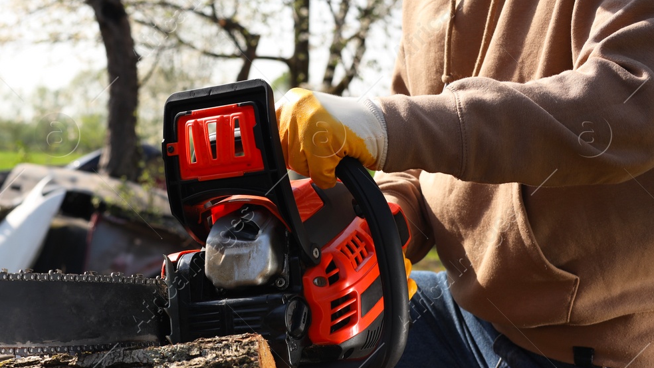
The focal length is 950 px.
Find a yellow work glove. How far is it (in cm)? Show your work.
Pixel: (329, 133)
Edges: (279, 126), (385, 139)
Span in the image = √((385 - 279)² + (139 - 126)²) = 107 px
Actual span ≈ 14.8 cm
Depth = focal length · actual span / span in the image = 950 · 14.8 / 107 = 131.4 cm
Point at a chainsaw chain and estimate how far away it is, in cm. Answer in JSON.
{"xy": [8, 275], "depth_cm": 139.1}
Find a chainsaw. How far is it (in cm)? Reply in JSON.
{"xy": [215, 284], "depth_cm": 142.0}
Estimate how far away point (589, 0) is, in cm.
133.5
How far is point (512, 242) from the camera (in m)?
1.451
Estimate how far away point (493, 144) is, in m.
1.266
